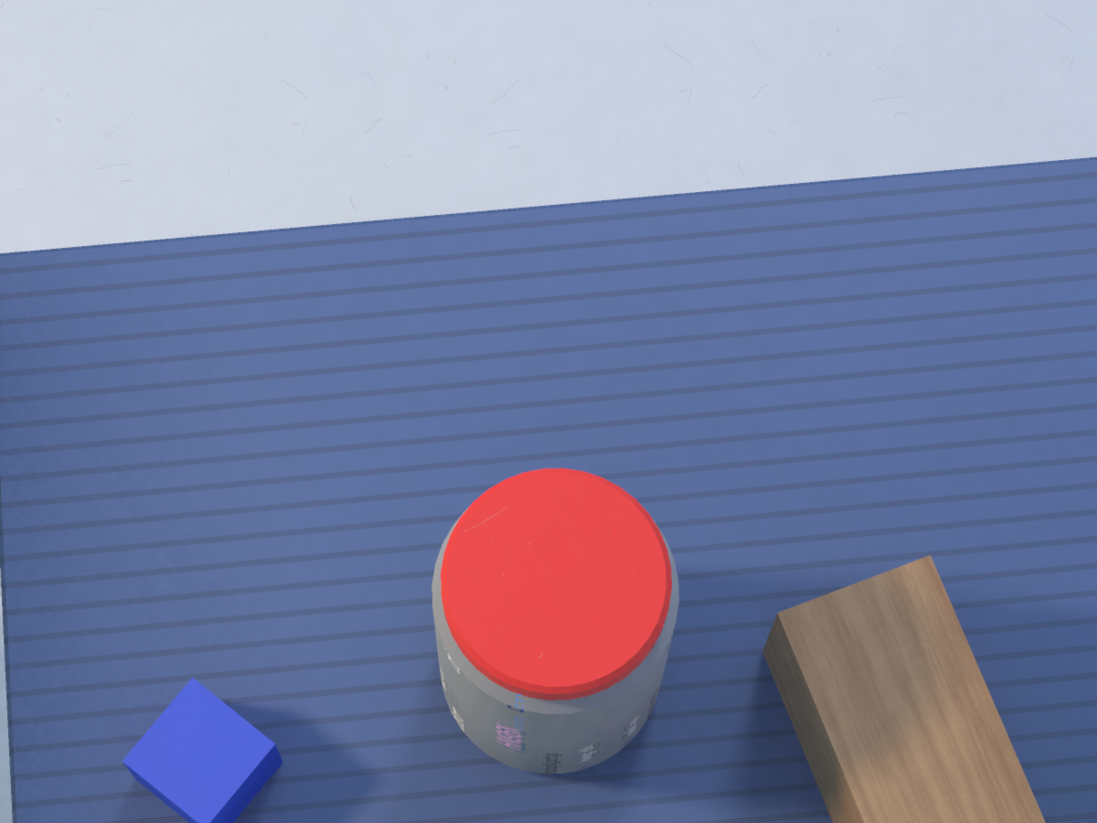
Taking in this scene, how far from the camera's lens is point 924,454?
115.8cm

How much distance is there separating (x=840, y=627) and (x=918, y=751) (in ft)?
0.168

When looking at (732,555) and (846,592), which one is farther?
(732,555)

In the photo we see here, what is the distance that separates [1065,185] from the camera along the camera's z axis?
118.9 centimetres

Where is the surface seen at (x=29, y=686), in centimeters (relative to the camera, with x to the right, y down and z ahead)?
(-19.4, 10.2, 112.9)

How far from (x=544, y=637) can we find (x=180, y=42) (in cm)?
97.8

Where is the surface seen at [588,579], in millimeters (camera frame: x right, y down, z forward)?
(13, 55, 993)

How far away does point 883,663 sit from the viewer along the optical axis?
1.067 metres

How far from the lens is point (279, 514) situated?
3.767ft

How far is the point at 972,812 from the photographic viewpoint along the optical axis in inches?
41.44

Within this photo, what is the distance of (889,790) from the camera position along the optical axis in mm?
1054

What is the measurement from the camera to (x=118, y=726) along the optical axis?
1.125 m

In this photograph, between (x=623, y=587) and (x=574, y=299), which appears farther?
(x=574, y=299)

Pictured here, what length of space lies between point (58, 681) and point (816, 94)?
883 millimetres

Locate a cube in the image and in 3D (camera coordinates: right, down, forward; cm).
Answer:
(203, 758), at (-12.4, 12.4, 108.3)

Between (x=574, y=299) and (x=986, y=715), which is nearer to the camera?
(x=986, y=715)

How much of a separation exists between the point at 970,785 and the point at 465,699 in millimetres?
179

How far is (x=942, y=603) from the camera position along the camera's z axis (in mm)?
1073
